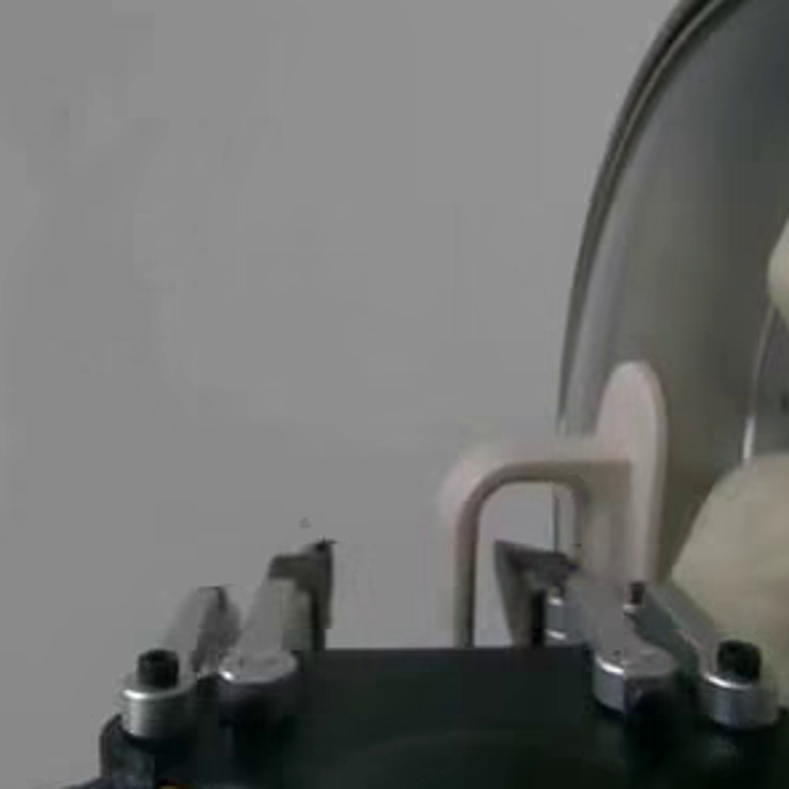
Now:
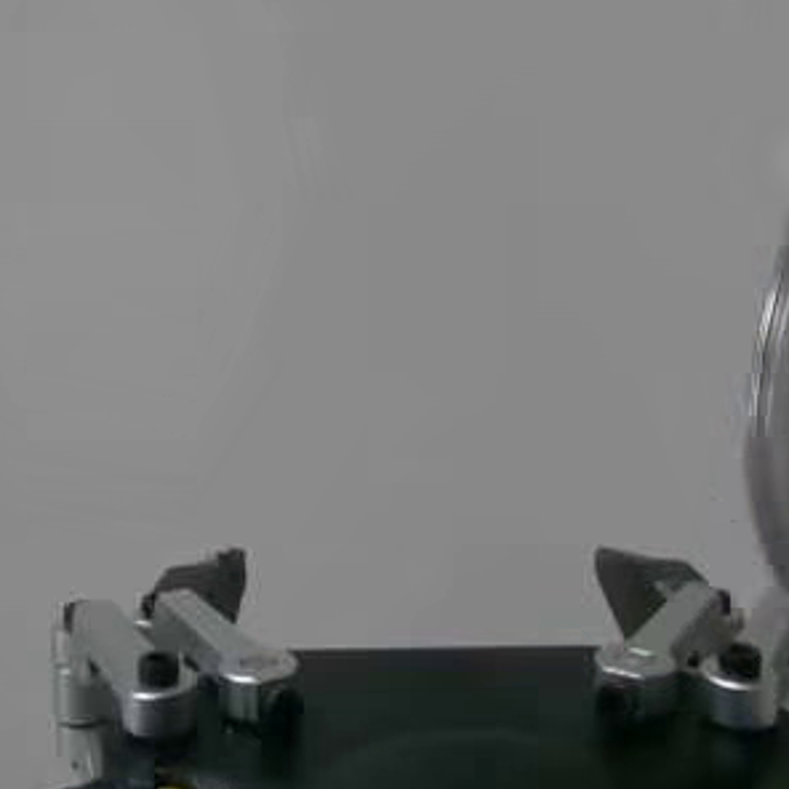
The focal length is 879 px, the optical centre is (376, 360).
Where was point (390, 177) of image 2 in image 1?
[165, 502]
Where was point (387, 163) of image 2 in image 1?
[158, 490]
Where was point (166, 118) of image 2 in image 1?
out of view
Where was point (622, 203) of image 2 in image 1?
[417, 453]
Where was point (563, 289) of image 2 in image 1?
[387, 558]
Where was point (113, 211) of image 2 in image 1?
out of view
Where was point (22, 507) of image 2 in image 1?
out of view
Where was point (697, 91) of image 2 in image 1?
[453, 318]
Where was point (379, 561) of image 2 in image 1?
out of view
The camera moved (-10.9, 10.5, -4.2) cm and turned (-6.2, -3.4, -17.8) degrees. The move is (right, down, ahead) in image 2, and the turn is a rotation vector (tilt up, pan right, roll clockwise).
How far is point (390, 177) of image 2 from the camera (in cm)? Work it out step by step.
In image 1: (165, 502)
Lens distortion: small
Without the rotation = (165, 502) rotated by (6.2, 3.4, 17.8) degrees = (202, 344)
Disparity in x = 202 − 390 = -188 px
Pixels from centre = 202 − 376 = -174 px
Depth = (focal length × move right − pixels from centre × move ahead) ÷ disparity = (879 × (-10.9) − (-174) × (-4.2)) ÷ (-188) = (-9581.1 − 730.8) ÷ (-188) = -10311.9 ÷ (-188) = 54.9 cm
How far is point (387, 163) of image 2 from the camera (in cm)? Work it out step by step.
In image 1: (158, 490)
Lens distortion: small
Without the rotation = (158, 490) rotated by (6.2, 3.4, 17.8) degrees = (199, 331)
Disparity in x = 199 − 387 = -188 px
Pixels from centre = 199 − 376 = -177 px
Depth = (focal length × move right − pixels from centre × move ahead) ÷ disparity = (879 × (-10.9) − (-177) × (-4.2)) ÷ (-188) = (-9581.1 − 743.4) ÷ (-188) = -10324.5 ÷ (-188) = 54.9 cm
